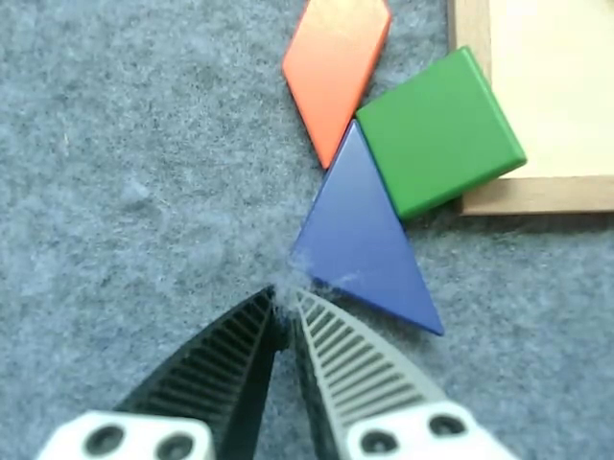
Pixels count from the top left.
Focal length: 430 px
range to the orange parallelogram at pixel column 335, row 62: 13 centimetres
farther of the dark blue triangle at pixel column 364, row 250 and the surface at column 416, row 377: the dark blue triangle at pixel column 364, row 250
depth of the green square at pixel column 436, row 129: 12 centimetres
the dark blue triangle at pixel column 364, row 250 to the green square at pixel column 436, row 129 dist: 4 centimetres
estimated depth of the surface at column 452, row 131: 11 centimetres
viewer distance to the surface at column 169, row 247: 14 centimetres
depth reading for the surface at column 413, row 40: 13 centimetres
